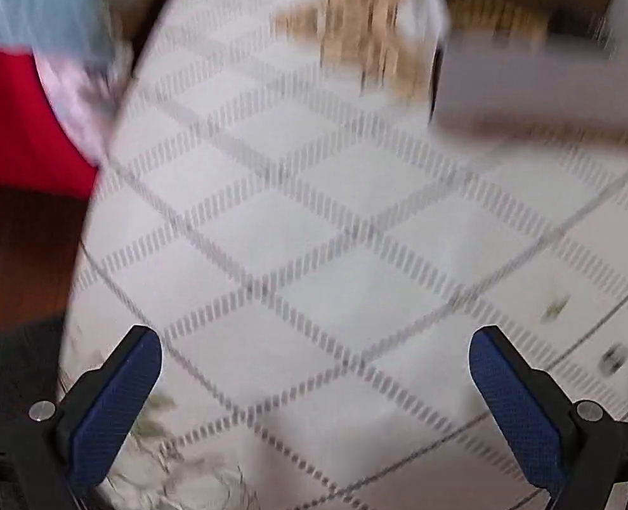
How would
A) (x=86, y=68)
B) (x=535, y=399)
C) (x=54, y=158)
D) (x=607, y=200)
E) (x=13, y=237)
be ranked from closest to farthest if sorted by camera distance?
1. (x=535, y=399)
2. (x=607, y=200)
3. (x=86, y=68)
4. (x=54, y=158)
5. (x=13, y=237)

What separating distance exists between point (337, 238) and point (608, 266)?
16.3 cm

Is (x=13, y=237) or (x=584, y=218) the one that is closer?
(x=584, y=218)

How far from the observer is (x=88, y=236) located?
9.23 inches

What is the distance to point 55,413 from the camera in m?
0.067

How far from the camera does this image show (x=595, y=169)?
0.196 m

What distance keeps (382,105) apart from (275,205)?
9.3 centimetres

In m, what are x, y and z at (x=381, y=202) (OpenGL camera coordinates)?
(0.037, 0.029, -0.212)

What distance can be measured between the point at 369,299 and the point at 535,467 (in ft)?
0.442

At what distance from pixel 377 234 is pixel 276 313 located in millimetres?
68

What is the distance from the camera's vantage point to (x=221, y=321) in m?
0.206

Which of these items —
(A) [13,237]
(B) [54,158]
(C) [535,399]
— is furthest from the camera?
(A) [13,237]

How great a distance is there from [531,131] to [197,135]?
21.9 cm

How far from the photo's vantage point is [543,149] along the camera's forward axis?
0.675ft

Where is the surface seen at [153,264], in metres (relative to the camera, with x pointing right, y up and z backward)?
(-0.096, -0.007, -0.221)

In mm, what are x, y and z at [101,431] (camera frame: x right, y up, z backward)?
(-48, -42, -73)

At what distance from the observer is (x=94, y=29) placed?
29.9 cm

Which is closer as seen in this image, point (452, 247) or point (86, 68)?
point (452, 247)

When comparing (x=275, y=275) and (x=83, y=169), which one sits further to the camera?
(x=83, y=169)

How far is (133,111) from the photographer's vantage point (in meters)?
0.261

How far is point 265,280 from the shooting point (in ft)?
0.686

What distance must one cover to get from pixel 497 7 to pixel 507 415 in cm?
28.8

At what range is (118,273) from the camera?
0.223m
